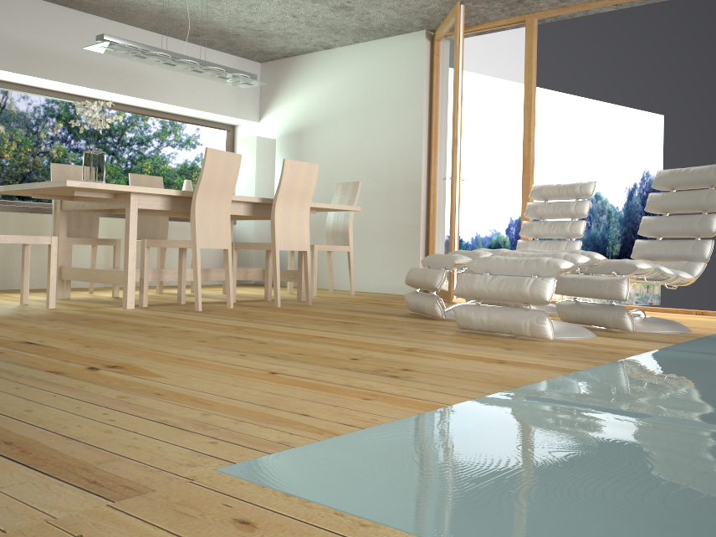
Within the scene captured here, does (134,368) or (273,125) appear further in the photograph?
(273,125)

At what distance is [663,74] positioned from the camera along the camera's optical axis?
560 cm

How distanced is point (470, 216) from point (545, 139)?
1870cm

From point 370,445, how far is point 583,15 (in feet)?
17.5

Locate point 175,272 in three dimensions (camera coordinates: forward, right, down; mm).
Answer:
(5381, -1332, 27)

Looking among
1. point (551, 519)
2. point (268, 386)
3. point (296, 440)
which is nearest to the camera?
point (551, 519)

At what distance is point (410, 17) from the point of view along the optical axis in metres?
6.41

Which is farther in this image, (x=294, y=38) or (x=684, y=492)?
(x=294, y=38)

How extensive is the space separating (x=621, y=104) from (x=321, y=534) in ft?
17.8

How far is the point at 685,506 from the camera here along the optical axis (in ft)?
4.11

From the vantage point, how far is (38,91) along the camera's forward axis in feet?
21.5

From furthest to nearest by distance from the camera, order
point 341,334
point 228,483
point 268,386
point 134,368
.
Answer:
1. point 341,334
2. point 134,368
3. point 268,386
4. point 228,483

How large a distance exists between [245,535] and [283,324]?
287 centimetres

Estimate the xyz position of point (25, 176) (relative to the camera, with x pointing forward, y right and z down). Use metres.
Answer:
(6.54, -2.97, -0.82)

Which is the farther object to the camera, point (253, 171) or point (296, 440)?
point (253, 171)

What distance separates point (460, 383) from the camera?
234 centimetres

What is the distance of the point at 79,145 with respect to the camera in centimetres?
694

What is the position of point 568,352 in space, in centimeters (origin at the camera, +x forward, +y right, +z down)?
(316, 88, 35)

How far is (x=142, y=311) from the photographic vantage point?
445 cm

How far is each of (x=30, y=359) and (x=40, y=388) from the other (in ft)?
1.82

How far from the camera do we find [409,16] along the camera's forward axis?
251 inches

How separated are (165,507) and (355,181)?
557 centimetres

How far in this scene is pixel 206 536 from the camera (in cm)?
106
